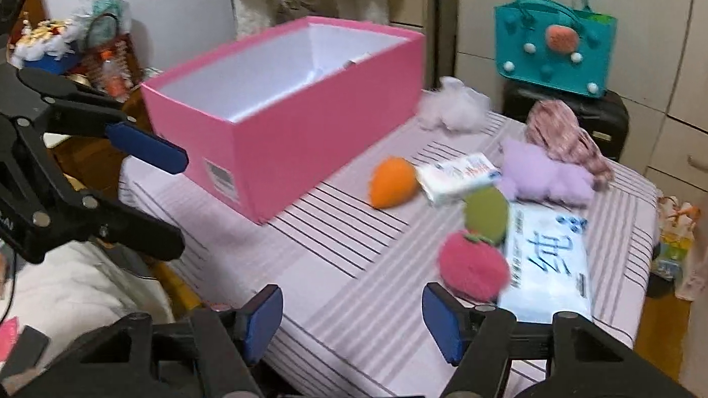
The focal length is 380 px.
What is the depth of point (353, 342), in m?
0.245
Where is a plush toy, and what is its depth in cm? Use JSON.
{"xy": [394, 184], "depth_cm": 33.1}
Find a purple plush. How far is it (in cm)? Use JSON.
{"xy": [532, 175], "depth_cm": 32.7}
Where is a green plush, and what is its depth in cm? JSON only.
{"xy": [487, 205], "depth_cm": 29.7}
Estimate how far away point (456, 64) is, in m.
1.107
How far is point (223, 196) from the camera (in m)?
0.354
